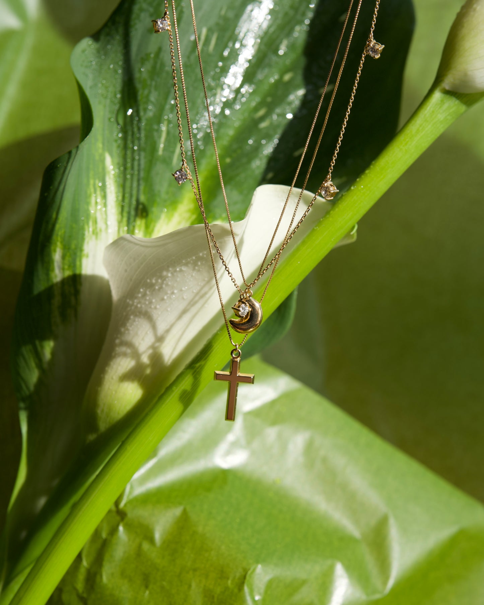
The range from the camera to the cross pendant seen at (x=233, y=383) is 220 mm.
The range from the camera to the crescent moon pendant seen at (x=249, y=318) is 206 mm.
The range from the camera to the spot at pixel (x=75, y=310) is 230 mm.
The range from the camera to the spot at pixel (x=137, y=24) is 229 mm.
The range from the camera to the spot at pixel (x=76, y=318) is 231 mm.
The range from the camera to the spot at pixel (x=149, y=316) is 217 mm.
